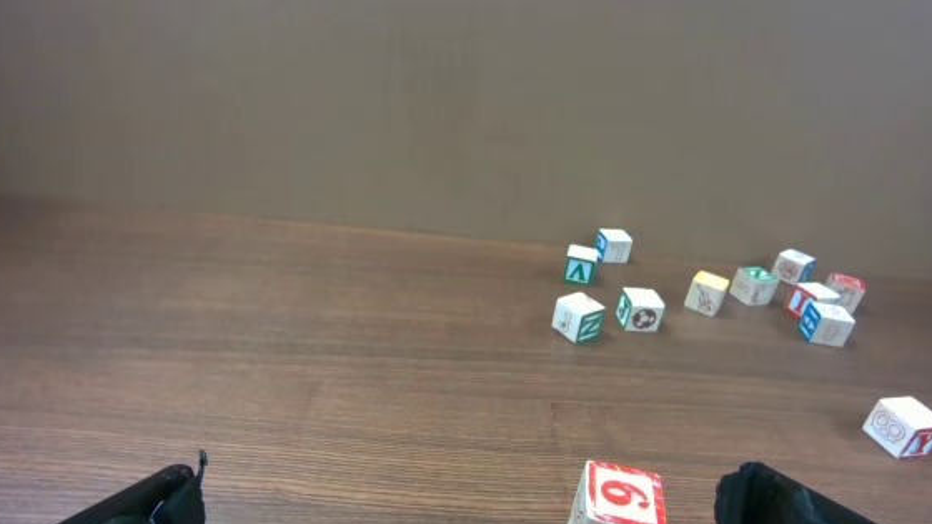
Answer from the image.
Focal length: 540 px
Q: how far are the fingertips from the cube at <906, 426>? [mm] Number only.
410
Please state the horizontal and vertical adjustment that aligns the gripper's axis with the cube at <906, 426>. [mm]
300 to the right, 169 down
